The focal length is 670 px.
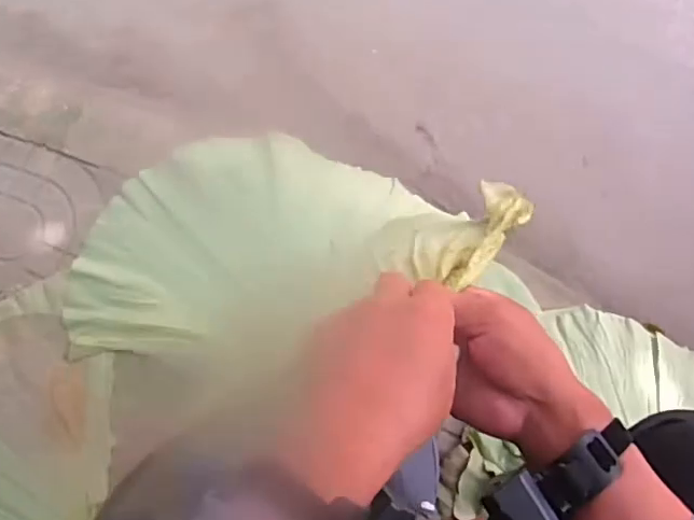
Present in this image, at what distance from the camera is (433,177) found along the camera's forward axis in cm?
111.2

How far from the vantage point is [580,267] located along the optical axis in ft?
3.688

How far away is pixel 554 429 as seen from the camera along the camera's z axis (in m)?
0.407

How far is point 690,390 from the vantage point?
912 mm

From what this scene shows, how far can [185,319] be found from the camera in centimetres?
89.4

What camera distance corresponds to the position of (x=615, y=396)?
2.853ft

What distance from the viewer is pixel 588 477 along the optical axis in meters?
0.380

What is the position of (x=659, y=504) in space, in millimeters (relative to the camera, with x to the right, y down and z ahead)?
(211, 145, 379)

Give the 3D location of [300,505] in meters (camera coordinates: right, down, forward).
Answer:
(-0.021, 0.120, 0.309)

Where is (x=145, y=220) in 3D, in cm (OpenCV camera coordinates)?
(-28.9, -6.4, 93.8)

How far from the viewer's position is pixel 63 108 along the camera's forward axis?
991 millimetres

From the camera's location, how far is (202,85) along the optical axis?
3.616 ft
